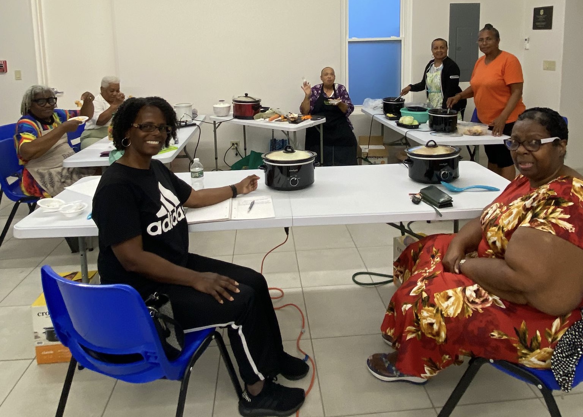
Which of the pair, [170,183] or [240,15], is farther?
[240,15]

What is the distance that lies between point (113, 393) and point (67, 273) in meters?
0.69

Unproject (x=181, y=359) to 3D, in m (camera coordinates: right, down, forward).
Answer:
(-0.34, 0.47, 1.63)

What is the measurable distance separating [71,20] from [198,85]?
58.4 inches

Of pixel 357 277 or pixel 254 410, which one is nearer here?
pixel 254 410

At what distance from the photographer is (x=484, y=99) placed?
13.2 ft

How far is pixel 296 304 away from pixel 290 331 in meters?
0.27

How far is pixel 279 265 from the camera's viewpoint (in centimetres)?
329

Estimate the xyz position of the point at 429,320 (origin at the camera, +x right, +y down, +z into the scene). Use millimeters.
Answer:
(454, 367, 1737)

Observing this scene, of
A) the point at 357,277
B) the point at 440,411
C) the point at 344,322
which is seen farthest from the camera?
the point at 357,277

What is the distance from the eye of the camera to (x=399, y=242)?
277cm

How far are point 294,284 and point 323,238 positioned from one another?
78 cm

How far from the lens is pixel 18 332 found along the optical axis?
2.57 m

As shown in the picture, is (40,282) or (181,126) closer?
(40,282)

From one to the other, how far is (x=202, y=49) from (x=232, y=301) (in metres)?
4.58

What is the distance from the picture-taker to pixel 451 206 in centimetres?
207

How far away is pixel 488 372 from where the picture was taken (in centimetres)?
216

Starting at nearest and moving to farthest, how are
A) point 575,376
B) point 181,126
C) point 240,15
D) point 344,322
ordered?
point 575,376, point 344,322, point 181,126, point 240,15

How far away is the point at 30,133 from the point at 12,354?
4.86 ft

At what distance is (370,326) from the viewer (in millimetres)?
2537

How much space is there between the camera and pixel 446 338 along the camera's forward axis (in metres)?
1.70

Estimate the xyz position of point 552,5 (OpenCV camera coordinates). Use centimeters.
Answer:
(255, -199, 517)

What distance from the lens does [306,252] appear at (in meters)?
3.49
